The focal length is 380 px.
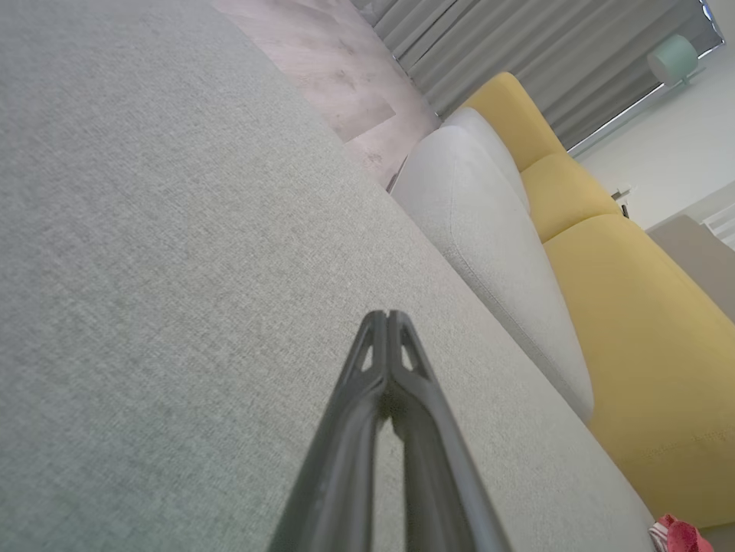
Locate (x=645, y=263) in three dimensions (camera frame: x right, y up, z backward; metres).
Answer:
(0.851, 0.040, -1.093)

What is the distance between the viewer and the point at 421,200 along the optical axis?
82.4 centimetres

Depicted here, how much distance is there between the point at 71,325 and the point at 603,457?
58.6cm

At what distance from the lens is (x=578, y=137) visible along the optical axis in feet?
10.528

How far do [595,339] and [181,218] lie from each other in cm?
108.1

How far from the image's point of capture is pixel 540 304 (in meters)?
0.733

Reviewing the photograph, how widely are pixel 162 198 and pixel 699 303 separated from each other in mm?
1169

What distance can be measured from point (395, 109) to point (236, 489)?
2408 mm

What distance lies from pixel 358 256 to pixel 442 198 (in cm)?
55.9

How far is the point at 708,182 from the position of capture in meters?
1.594

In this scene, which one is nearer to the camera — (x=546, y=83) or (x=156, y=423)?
(x=156, y=423)

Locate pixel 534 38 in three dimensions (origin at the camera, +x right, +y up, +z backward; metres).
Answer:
(1.345, 1.910, -2.971)

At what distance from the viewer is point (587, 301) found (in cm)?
111.5

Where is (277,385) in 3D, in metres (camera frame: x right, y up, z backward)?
(-0.039, -0.048, -0.163)

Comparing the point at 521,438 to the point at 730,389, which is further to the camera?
the point at 730,389

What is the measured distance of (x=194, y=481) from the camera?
12.3cm

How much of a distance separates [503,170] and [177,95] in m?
1.767

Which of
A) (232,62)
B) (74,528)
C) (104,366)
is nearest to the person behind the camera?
(74,528)

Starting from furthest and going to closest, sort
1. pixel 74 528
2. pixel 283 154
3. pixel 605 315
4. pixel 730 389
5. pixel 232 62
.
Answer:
1. pixel 605 315
2. pixel 730 389
3. pixel 232 62
4. pixel 283 154
5. pixel 74 528

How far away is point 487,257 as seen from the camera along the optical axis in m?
0.661

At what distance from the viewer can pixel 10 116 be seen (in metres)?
0.145

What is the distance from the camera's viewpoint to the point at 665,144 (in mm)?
2135

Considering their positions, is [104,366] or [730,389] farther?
[730,389]
